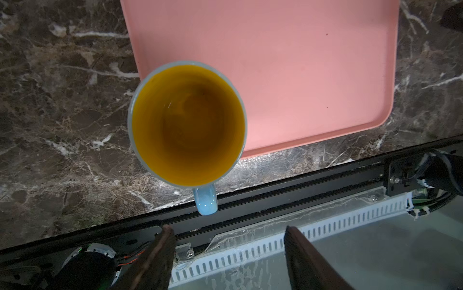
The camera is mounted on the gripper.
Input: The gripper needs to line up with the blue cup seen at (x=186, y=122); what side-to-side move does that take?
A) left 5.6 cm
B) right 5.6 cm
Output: A
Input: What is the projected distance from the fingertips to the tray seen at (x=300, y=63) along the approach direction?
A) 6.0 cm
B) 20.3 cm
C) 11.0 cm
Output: B
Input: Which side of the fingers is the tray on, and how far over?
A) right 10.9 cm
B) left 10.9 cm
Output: A
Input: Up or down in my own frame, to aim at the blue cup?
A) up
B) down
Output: A
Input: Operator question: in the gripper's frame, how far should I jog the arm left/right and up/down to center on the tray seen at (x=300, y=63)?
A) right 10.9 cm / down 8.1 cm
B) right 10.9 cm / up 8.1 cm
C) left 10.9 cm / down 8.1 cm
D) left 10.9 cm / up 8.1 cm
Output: B
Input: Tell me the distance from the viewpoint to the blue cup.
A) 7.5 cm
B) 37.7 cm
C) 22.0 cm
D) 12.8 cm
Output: C
